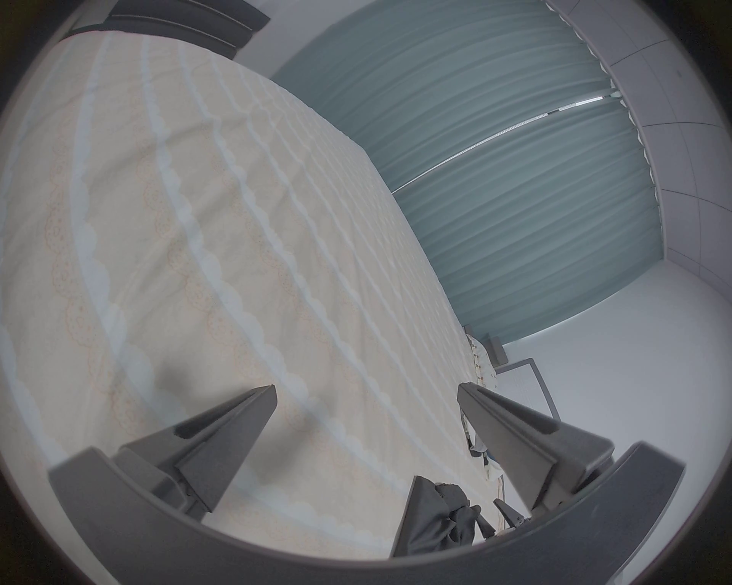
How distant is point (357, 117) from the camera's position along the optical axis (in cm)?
120.5

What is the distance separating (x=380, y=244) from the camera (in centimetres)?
46.5

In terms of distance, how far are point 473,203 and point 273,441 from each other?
1.630m

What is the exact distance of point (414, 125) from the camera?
1133 millimetres

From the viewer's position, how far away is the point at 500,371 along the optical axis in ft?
4.626

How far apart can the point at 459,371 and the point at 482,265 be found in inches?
42.68

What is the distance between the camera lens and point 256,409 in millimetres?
74

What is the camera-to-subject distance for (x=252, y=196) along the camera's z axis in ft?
0.590

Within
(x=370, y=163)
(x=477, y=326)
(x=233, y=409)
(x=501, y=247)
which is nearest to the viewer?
(x=233, y=409)

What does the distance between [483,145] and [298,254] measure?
1.594m

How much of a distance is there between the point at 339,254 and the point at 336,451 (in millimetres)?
241

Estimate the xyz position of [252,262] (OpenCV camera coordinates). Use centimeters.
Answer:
(-9.7, -2.6, 15.6)

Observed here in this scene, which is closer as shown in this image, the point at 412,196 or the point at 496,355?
the point at 412,196

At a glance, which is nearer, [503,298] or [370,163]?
[370,163]

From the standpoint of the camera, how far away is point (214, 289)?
0.119 metres

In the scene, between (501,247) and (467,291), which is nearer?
(501,247)

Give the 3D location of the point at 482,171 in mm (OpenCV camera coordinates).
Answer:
(830, -869, 1147)

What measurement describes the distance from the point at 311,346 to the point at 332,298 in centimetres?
7.2

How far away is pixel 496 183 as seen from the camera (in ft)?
3.772

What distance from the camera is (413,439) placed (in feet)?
0.807

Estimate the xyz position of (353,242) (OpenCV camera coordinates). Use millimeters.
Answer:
(-20, -89, 345)

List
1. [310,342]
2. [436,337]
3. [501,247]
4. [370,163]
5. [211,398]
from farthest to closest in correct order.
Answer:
[501,247] > [370,163] > [436,337] > [310,342] > [211,398]
